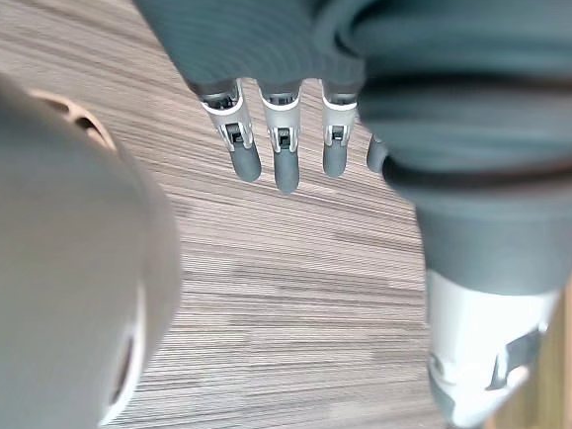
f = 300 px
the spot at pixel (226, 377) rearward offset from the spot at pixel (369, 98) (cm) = 49.0
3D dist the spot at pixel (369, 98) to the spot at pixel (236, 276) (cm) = 54.7
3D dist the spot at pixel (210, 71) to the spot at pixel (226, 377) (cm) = 57.9
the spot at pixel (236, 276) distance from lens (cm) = 57.2
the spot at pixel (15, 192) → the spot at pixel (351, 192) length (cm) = 66.5
